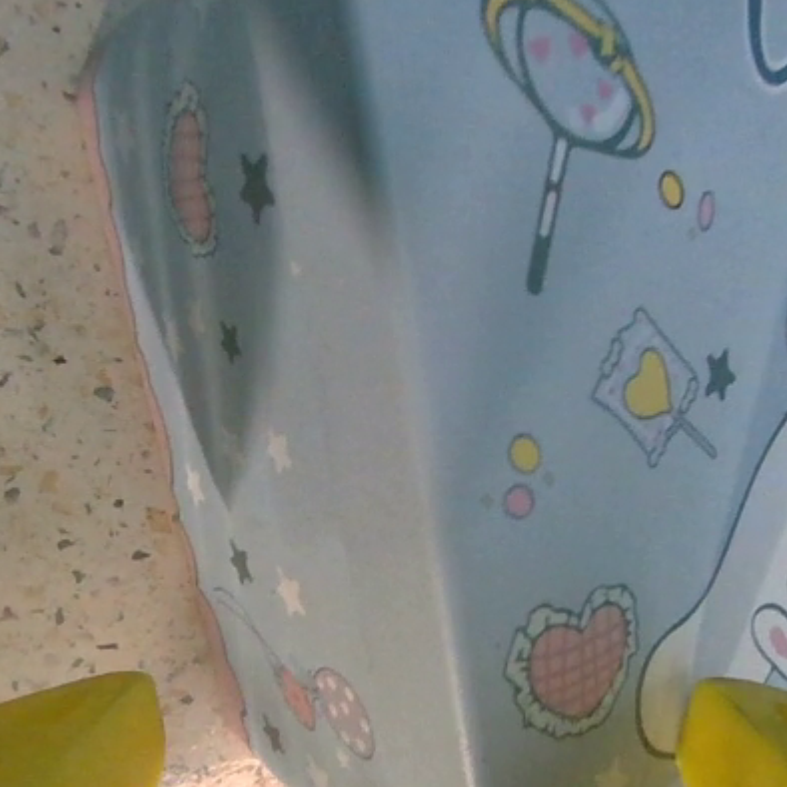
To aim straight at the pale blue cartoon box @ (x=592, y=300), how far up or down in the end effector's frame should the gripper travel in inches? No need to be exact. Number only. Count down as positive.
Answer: -2
